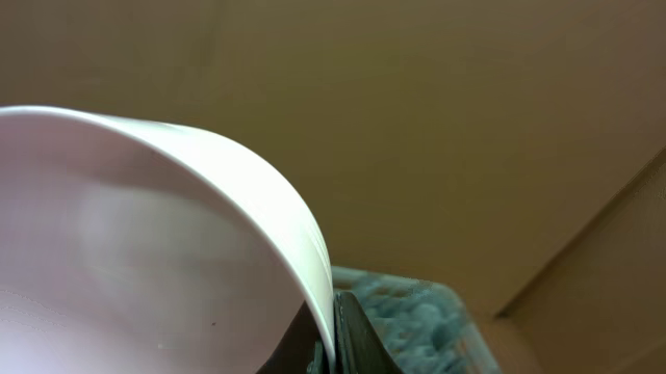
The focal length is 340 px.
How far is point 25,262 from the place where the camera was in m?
0.109

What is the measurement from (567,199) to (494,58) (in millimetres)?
301

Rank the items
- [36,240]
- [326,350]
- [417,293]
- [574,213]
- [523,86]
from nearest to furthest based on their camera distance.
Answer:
1. [326,350]
2. [36,240]
3. [523,86]
4. [417,293]
5. [574,213]

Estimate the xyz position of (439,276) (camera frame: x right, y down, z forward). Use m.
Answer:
(0.194, 0.162, 0.596)

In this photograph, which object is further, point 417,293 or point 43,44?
point 417,293

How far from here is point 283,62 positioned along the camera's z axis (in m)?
0.365

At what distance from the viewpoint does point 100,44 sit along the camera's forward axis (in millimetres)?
330

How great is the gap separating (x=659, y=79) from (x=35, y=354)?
2.192 ft

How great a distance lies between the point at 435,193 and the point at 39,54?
1.612 ft

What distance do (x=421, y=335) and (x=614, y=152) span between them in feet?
1.330

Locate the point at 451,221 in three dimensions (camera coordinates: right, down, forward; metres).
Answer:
(0.191, 0.058, 0.531)

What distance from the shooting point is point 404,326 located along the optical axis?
49.4 centimetres

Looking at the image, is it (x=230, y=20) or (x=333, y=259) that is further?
(x=333, y=259)

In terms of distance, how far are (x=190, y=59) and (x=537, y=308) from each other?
2.419 feet

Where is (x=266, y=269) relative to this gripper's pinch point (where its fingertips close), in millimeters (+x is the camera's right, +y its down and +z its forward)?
(-23, -4, 29)

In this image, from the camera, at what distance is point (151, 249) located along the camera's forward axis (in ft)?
0.430

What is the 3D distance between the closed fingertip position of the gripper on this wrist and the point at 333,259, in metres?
0.444

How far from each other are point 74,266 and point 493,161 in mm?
492

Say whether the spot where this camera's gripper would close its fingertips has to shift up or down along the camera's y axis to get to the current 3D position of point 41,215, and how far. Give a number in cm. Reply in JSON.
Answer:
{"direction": "up", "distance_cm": 2.5}

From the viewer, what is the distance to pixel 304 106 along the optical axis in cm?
39.4

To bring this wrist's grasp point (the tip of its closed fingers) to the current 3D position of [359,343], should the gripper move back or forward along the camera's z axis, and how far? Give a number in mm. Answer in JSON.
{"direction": "back", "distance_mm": 31}

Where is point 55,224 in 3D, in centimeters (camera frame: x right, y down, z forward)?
(-9.2, 1.3, 11.2)

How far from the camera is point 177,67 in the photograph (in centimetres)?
35.1

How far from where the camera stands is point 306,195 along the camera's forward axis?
461 mm

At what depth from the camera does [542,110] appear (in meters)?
0.448

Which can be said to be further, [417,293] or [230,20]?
[417,293]

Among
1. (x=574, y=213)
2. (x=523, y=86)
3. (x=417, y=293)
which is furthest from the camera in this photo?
(x=574, y=213)
